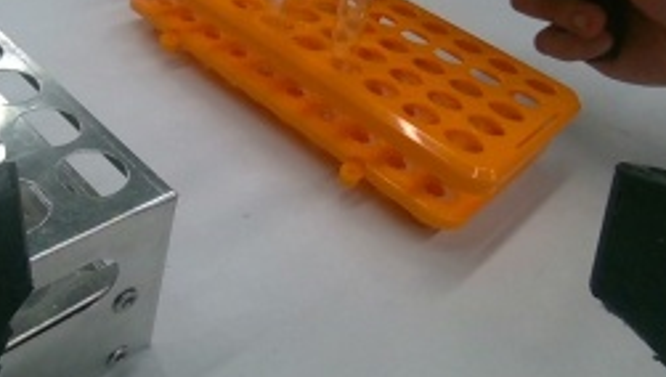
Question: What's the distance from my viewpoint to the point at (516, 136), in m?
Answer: Around 0.273 metres.

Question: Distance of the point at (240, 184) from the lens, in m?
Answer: Close to 0.272 metres.

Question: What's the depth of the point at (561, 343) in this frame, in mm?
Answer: The point at (561, 343) sits about 256 millimetres away.

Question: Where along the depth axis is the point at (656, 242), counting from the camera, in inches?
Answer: About 3.5 inches from the camera.

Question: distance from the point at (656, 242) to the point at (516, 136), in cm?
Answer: Estimated: 19.1 centimetres.

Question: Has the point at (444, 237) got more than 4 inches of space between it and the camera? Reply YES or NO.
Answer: YES

